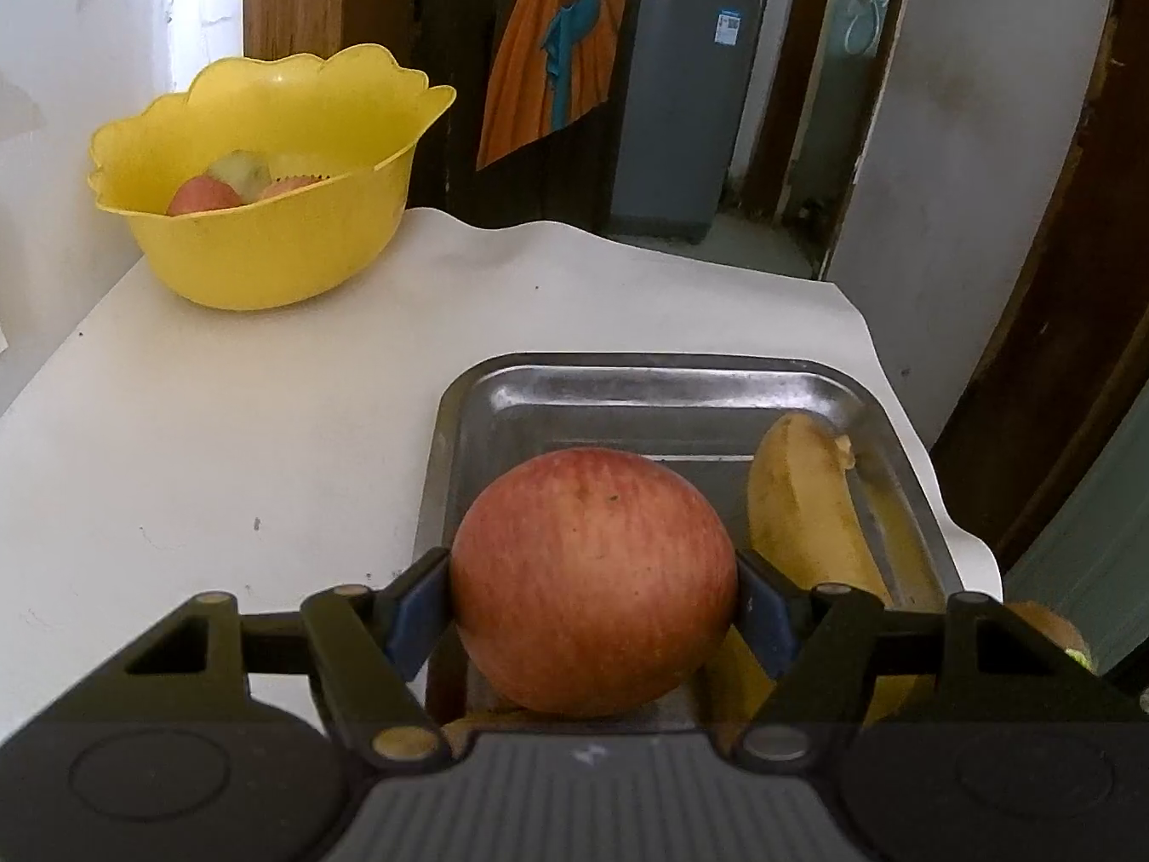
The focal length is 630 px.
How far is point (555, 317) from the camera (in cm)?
34.8
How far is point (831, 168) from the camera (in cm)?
206.0
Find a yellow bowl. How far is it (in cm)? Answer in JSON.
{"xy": [262, 225], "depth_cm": 25.2}
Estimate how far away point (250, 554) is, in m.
0.205
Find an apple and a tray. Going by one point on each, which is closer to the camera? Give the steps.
Apple: pixel (592, 583), depth ≈ 11.2 cm
Tray: pixel (636, 377), depth ≈ 28.4 cm
Comparison: 11.2 < 28.4
Closer to the camera: apple
